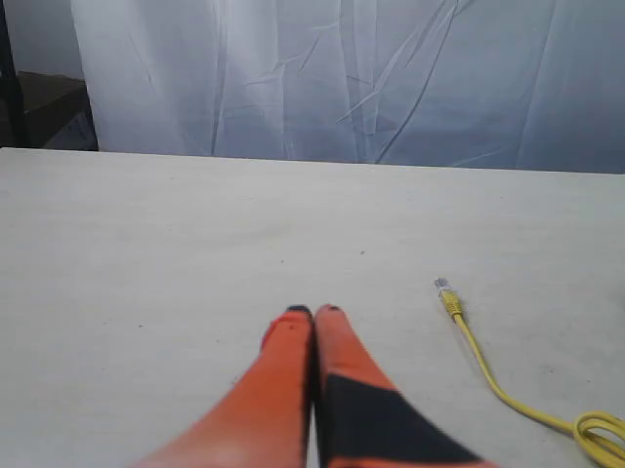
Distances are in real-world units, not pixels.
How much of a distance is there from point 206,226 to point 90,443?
261 millimetres

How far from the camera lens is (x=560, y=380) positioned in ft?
1.16

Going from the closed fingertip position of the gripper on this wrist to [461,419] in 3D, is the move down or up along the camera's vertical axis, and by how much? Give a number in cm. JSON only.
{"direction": "down", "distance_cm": 10.6}

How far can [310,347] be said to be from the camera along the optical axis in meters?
0.09

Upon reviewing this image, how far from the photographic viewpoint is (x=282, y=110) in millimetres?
794

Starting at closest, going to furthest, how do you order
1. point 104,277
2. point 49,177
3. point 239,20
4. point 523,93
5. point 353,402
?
point 353,402
point 104,277
point 49,177
point 239,20
point 523,93

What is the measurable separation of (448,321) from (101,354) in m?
0.28

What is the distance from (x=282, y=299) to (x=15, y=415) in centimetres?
20.5

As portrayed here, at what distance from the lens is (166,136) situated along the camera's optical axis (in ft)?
2.63

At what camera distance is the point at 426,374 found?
0.35 meters

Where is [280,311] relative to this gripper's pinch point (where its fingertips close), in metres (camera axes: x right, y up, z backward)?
(-0.027, -0.052, -0.288)

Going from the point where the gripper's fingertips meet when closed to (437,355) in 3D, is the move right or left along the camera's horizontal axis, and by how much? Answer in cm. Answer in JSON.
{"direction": "right", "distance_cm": 9.6}

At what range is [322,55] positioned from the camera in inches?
29.69

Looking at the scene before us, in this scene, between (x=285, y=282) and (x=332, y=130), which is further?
(x=332, y=130)

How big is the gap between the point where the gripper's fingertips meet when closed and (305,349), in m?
0.03

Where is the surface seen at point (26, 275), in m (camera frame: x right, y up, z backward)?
(-0.254, -0.056, -0.434)

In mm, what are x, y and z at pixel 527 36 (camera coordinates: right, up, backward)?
(331, 270, -743)

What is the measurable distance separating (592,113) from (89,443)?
837 mm

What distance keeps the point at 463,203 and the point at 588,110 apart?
0.36 meters

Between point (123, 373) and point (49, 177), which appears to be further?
point (49, 177)

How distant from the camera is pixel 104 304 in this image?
1.330 ft

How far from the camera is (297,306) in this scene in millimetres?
411

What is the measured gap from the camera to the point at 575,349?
384 millimetres

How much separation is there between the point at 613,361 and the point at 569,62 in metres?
0.55

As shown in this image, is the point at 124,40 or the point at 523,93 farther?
the point at 523,93

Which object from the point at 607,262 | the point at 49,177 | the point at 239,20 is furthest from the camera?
the point at 239,20

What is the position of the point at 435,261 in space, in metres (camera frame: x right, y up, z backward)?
(0.125, -0.050, -0.485)
